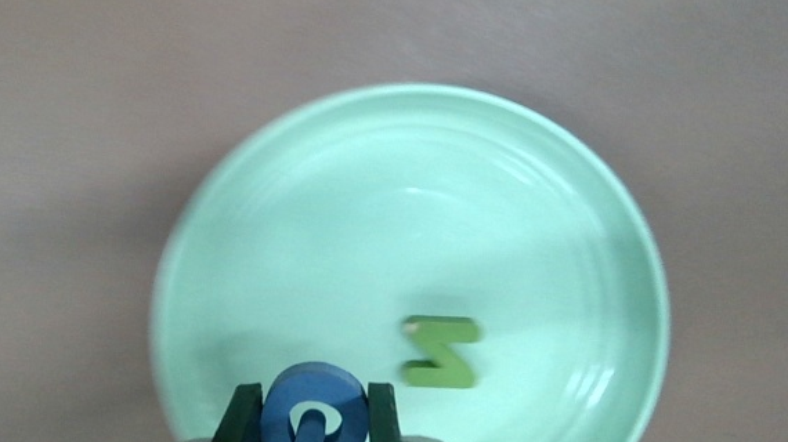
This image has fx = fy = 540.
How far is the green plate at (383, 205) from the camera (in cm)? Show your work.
True span ~ 19.0 cm
Edge pixels: (170, 240), (666, 315)
Span in the image = sqrt((666 - 170)**2 + (315 - 240)**2) = 502 px
Depth = focal length * true span / span in the image = 540 * 19.0 / 502 = 20.4 cm
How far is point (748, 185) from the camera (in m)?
0.221
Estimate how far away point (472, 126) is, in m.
0.205
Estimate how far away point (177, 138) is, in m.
0.221
